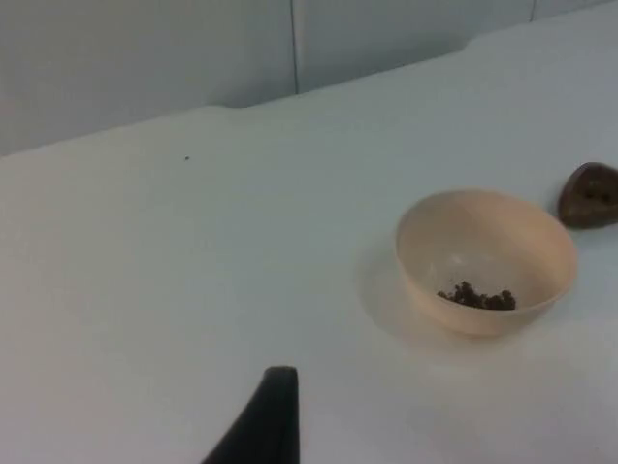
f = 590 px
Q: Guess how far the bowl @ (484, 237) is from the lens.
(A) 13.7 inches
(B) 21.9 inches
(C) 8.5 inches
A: (B)
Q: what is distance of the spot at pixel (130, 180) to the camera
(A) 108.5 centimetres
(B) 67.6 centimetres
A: (B)
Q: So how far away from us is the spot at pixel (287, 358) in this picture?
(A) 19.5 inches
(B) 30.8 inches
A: (A)
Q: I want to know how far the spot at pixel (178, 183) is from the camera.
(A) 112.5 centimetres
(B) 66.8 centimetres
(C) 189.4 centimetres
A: (B)
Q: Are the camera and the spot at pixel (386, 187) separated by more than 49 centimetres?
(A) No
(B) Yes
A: (B)
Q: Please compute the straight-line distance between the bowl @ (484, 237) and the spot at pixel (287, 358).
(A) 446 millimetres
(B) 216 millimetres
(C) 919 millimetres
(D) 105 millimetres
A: (B)
